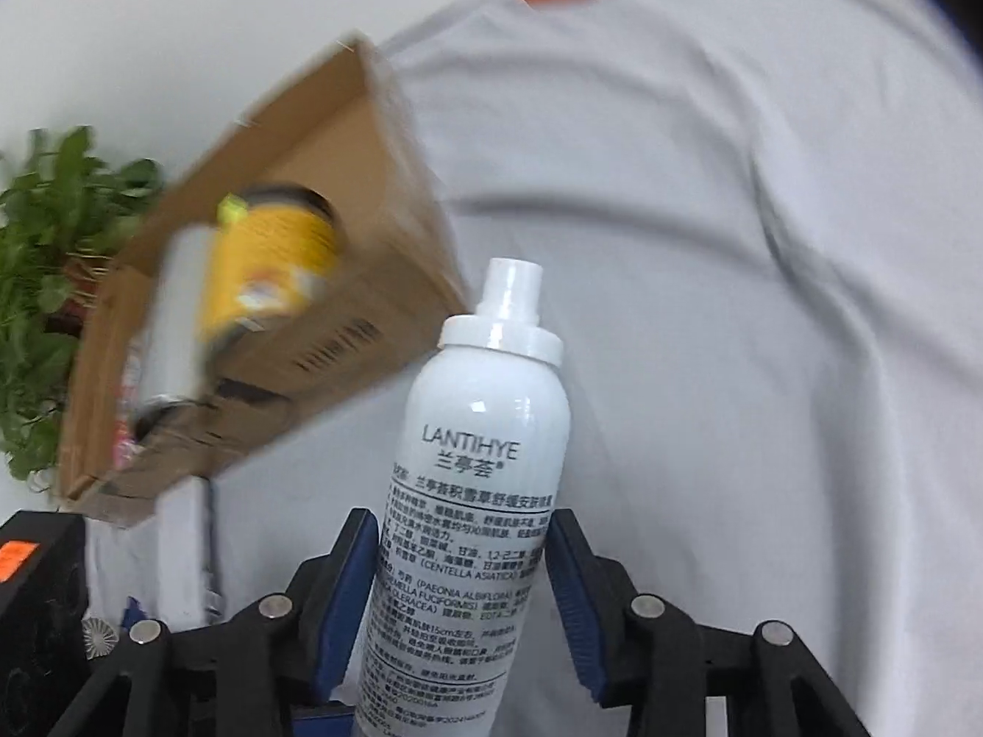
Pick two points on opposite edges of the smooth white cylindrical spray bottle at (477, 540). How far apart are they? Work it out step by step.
Real size ≈ 4.1 cm
Edges: (381, 519), (541, 554)
Size in the image = √((541 − 381)² + (554 − 519)²) = 164 px
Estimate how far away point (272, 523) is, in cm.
24.9
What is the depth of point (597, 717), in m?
0.138
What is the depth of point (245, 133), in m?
0.360
